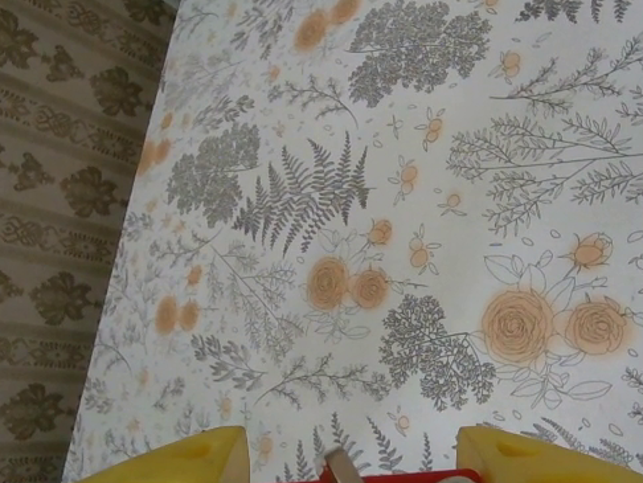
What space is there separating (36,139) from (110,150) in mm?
90

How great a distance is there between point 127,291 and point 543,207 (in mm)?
467

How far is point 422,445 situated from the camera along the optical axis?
0.297 metres

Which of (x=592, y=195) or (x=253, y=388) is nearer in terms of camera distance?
(x=592, y=195)

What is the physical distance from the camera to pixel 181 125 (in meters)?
0.597

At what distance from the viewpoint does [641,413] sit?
8.88 inches

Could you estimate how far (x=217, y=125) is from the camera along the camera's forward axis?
54.4 centimetres

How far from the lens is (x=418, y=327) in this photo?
1.046 ft

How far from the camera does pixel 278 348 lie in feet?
1.311

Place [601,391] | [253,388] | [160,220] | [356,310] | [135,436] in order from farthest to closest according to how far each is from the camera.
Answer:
[160,220] > [135,436] > [253,388] > [356,310] > [601,391]

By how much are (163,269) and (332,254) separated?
0.782ft

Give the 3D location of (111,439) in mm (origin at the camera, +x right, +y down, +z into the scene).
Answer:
(-217, 206, 539)

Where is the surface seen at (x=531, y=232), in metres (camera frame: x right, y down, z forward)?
(0.117, -0.005, 0.283)

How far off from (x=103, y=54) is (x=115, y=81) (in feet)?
0.115

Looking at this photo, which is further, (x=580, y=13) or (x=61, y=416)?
(x=61, y=416)

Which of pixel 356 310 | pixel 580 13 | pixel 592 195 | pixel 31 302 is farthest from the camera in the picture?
pixel 31 302

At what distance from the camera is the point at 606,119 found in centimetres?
26.9

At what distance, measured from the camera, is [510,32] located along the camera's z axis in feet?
1.068

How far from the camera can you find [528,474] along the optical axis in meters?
0.069

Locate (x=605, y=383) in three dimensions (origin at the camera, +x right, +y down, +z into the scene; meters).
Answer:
(0.137, 0.068, 0.239)

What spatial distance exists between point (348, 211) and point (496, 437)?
30.8 centimetres

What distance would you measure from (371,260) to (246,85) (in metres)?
0.260

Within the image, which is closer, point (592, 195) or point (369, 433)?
point (592, 195)
